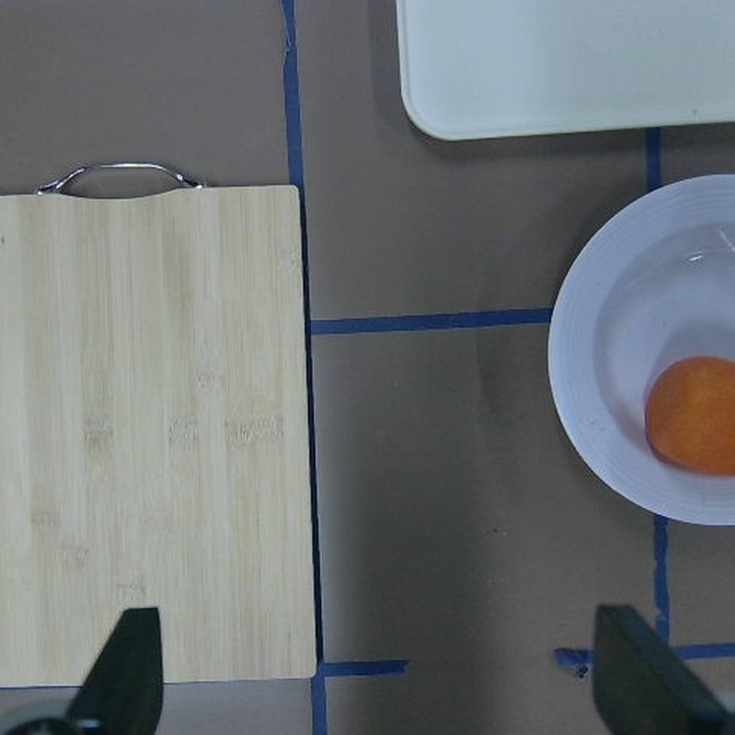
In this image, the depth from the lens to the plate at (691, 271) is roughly 18.5 inches.
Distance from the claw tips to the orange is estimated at 13.6 inches.
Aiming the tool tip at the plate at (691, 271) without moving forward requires 9.2 inches to the right and 3.4 inches up.
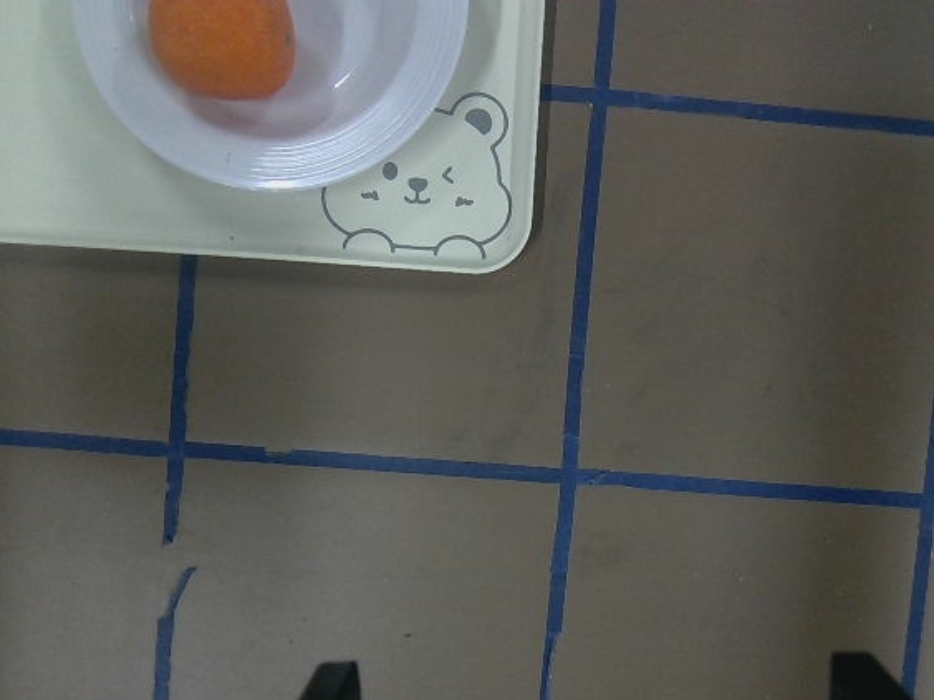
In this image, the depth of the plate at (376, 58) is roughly 18.4 inches.
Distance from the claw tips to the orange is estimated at 15.3 inches.
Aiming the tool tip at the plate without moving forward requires 4.3 inches to the left and 9.0 inches up.
